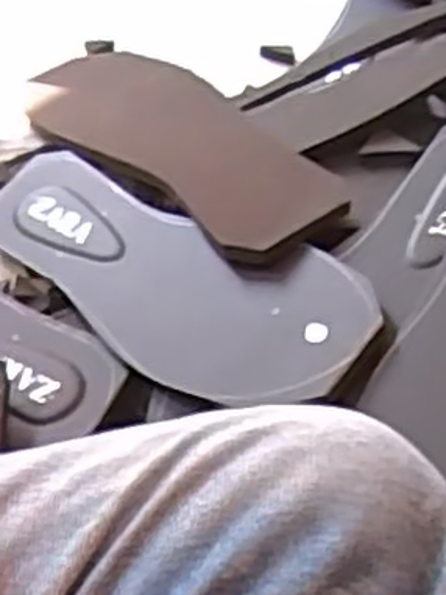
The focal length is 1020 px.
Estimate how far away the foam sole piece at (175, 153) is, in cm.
61.5
